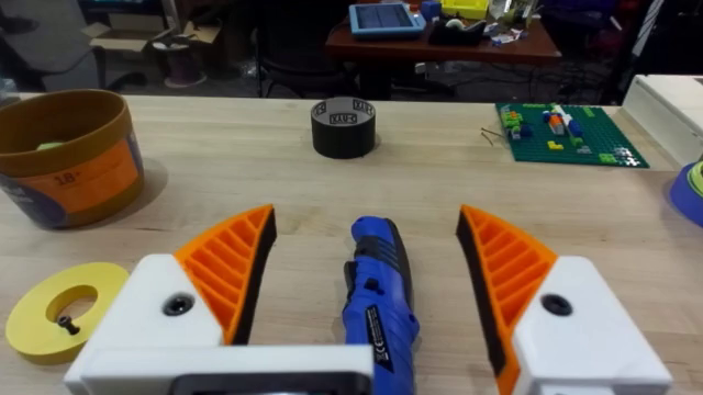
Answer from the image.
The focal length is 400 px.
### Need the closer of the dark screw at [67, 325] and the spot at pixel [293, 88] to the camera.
The dark screw at [67, 325], it seems.

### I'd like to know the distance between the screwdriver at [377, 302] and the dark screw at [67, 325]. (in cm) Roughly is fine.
They're about 23cm apart.

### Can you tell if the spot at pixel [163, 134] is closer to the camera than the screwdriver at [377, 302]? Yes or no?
no

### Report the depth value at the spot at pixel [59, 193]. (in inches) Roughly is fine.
15in.

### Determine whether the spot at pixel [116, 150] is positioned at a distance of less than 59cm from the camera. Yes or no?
yes

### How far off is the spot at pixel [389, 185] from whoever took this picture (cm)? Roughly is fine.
Estimated at 48cm.

